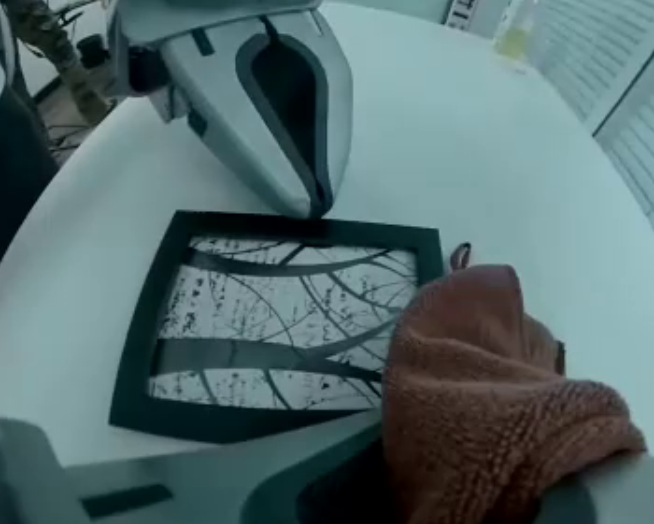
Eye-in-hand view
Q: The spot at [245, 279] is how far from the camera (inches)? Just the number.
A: 6.0
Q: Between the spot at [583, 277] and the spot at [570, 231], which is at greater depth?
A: spot at [570, 231]
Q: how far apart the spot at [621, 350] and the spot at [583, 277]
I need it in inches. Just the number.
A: 2.4
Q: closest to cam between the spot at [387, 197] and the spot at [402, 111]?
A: spot at [387, 197]
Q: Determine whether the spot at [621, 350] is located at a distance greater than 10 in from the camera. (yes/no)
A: no
